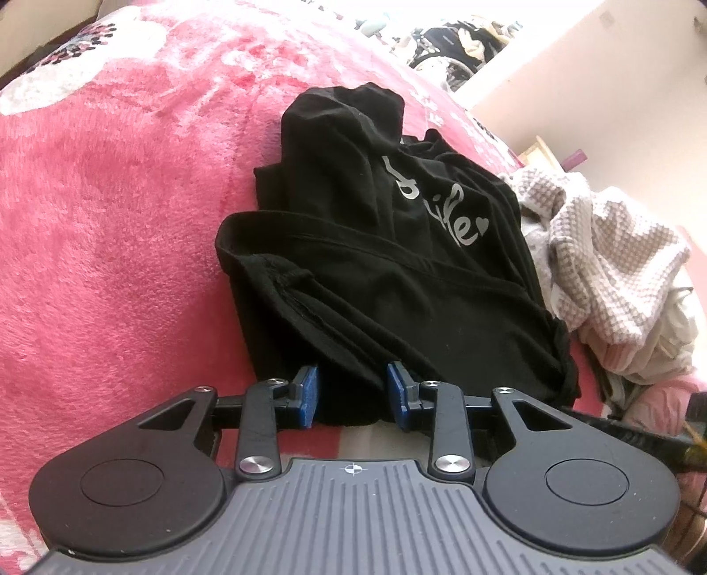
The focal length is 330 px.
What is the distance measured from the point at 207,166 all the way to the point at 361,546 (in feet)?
0.70

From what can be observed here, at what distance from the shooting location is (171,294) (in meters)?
0.14

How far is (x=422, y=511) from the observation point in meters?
0.05

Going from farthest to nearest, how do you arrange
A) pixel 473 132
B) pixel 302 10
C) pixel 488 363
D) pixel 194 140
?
pixel 473 132
pixel 302 10
pixel 488 363
pixel 194 140

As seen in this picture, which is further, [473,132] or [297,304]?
[473,132]

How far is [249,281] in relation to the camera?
0.471 feet

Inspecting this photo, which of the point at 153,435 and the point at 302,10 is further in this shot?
the point at 302,10

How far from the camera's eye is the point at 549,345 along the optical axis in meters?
0.33

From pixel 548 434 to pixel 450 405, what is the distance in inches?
1.20

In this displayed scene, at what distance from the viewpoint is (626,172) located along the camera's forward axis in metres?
1.33

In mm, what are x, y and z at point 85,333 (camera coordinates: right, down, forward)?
(-117, 18, 108)

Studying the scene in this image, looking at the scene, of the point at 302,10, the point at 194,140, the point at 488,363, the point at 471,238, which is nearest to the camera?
the point at 194,140

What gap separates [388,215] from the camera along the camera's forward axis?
0.763 ft

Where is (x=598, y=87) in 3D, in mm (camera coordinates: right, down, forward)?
(1380, -1158, 1208)

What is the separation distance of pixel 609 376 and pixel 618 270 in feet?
0.67

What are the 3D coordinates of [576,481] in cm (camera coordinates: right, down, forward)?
(4.7, 4.0, 5.0)

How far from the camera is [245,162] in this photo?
20.7cm

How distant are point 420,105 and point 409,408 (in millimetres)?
578

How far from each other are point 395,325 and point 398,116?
0.750 feet

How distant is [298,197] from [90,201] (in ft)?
0.41

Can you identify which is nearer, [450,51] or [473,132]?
[473,132]

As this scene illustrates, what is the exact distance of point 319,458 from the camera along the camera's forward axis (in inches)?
5.83

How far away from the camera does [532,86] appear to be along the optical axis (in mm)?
1321
